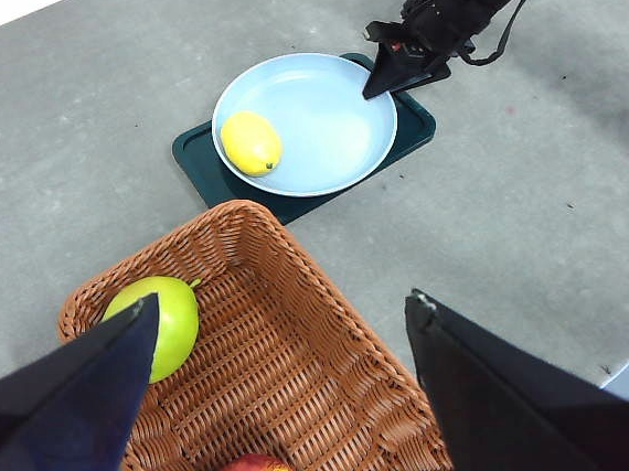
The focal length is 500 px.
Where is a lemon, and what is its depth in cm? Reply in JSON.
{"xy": [252, 145], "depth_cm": 50.7}
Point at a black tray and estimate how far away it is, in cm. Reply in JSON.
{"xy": [217, 184], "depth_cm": 54.5}
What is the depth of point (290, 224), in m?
0.517
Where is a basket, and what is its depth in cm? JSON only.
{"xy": [287, 377], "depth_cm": 11.5}
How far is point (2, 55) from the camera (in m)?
0.681
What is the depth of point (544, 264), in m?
0.480
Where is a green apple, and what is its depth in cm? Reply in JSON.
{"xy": [179, 322], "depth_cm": 38.8}
